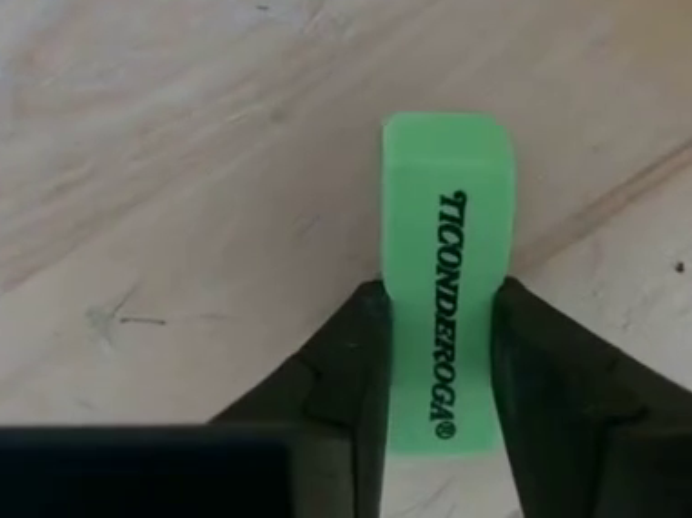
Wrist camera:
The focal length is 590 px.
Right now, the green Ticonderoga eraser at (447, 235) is 2.4 centimetres from the gripper tips.
